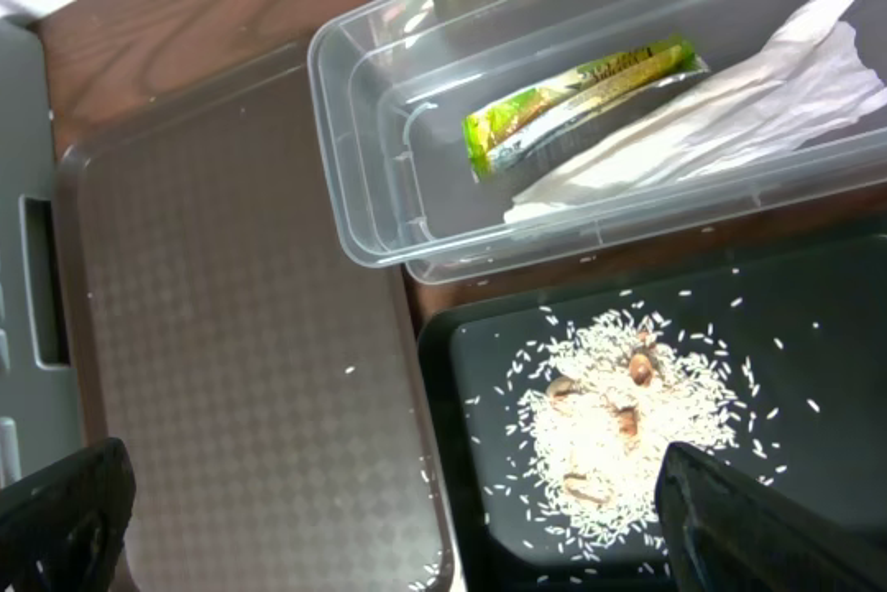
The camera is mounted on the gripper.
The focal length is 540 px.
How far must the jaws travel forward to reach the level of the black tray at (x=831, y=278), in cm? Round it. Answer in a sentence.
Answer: The along-axis distance from the fingertips to the black tray at (x=831, y=278) works out to 19 centimeters.
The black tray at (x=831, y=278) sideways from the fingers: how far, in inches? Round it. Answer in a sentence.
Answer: Taken left-right from the claw, the black tray at (x=831, y=278) is located 9 inches to the right.
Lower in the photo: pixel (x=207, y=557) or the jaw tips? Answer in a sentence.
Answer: Pixel (x=207, y=557) is lower in the photo.
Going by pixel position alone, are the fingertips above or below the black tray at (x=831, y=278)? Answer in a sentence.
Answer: In the photo, the fingertips are below the black tray at (x=831, y=278).
